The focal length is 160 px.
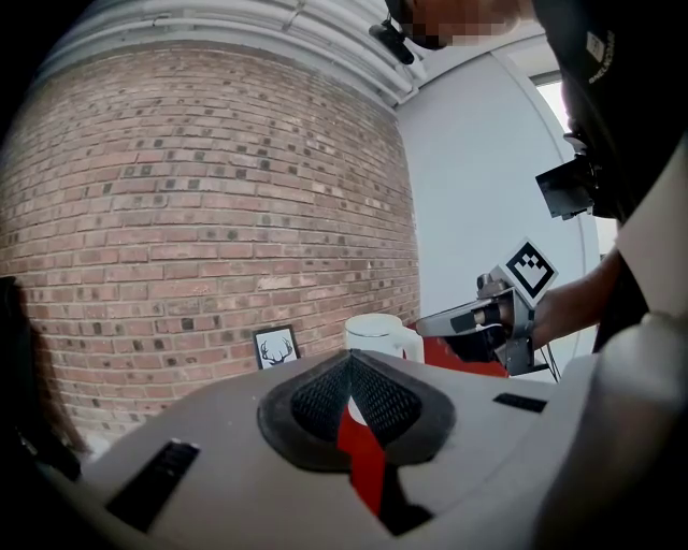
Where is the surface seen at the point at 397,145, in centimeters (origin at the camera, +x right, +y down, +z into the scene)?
(40.3, -102.0, 108.4)

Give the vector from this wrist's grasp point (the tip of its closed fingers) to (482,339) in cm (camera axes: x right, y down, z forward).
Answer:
(16.9, 3.7, 5.8)

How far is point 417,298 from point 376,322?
2.968 feet

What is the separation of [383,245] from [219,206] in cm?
80.1

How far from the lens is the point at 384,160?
3.174ft

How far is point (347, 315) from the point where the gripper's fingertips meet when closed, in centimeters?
66.6

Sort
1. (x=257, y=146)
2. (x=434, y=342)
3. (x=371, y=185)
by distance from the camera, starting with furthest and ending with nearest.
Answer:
(x=371, y=185) → (x=434, y=342) → (x=257, y=146)

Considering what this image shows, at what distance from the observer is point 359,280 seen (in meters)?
0.809

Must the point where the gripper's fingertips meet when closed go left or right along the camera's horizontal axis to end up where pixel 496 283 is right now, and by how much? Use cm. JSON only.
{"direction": "right", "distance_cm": 18.5}

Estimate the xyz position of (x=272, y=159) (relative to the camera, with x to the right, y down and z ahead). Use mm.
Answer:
(-304, -460, 551)

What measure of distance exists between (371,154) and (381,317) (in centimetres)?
100.3

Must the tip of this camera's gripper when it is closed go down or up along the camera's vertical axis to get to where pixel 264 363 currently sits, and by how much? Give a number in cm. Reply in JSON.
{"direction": "down", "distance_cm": 25.5}

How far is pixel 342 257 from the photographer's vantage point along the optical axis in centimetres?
75.0

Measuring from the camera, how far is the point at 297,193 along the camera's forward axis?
24.39 inches

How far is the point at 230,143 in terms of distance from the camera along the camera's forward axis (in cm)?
44.5

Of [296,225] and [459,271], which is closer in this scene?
[296,225]

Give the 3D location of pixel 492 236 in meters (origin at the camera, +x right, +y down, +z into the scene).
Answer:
(0.842, -0.202, 0.742)

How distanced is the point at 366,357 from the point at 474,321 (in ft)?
0.483

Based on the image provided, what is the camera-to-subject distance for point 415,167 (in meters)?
1.097

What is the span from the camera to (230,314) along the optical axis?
0.469 meters

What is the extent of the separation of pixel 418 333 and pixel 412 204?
118.8 cm

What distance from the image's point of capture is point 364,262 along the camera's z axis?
2.735 ft

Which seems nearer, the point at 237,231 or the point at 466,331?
the point at 466,331

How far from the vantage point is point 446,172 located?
2.999ft

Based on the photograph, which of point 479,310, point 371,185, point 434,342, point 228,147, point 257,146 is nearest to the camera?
point 479,310

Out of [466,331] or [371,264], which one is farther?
[371,264]

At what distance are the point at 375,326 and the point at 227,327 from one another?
48.6 cm
